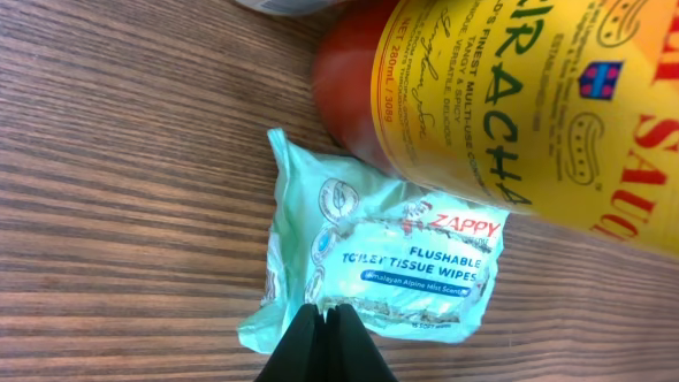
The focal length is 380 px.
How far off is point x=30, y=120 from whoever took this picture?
10.4 centimeters.
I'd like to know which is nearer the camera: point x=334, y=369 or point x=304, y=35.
Point x=334, y=369.
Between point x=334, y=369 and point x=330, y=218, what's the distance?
6.3 centimeters.
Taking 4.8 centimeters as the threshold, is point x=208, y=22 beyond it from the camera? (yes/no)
Yes.
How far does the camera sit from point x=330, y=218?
12.9 centimeters.
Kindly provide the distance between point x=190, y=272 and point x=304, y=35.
9.5 centimeters.
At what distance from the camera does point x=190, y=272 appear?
13.6 centimeters.
